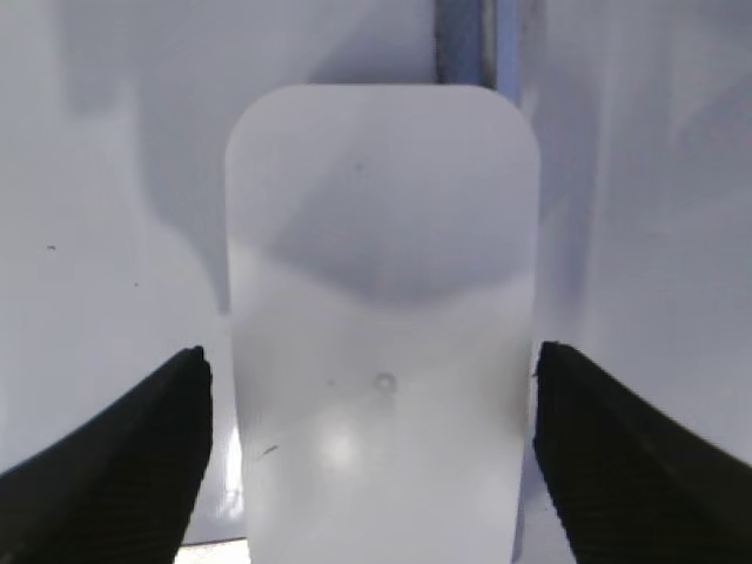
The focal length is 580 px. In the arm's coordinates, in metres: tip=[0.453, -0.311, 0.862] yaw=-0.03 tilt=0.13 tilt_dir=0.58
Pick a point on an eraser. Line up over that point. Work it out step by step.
Eraser: pixel (381, 304)
Spot straight below the gripper: (373, 381)
Error right in the image ≈ 0.002 m
Error up in the image ≈ 0.016 m
Image right, in the arm's axes = (cos(yaw), sin(yaw)) = (cos(-0.03), sin(-0.03)) = (1.000, -0.030)
Image up, in the arm's axes = (-sin(yaw), cos(yaw)) = (0.030, 1.000)
Move = error right · image right + error up · image up = 0.002 · (1.000, -0.030) + 0.016 · (0.030, 1.000) = (0.002, 0.016) m
New position = tip + move = (0.453, -0.311) + (0.002, 0.016) = (0.455, -0.295) m
Length of the move = √(0.002² + 0.016²) = 0.016 m
Lined up already (within 0.02 m)? 0.016 < 0.02, so yes
